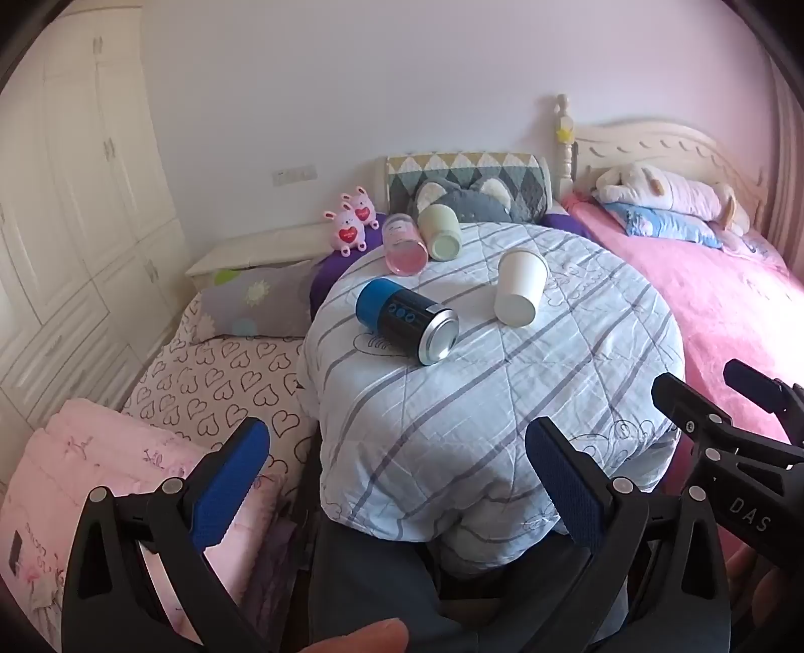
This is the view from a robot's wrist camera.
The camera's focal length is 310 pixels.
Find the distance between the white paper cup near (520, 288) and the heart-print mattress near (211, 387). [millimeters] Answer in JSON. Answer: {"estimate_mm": 1046}
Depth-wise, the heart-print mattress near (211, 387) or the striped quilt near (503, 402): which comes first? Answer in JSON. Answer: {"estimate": "striped quilt"}
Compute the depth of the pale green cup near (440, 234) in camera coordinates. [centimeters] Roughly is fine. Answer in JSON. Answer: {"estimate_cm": 49}
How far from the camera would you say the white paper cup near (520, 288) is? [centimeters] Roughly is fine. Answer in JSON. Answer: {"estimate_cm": 34}
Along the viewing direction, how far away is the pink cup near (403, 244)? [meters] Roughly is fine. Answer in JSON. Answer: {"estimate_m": 0.47}
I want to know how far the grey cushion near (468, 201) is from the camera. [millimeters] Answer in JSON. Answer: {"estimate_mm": 1046}
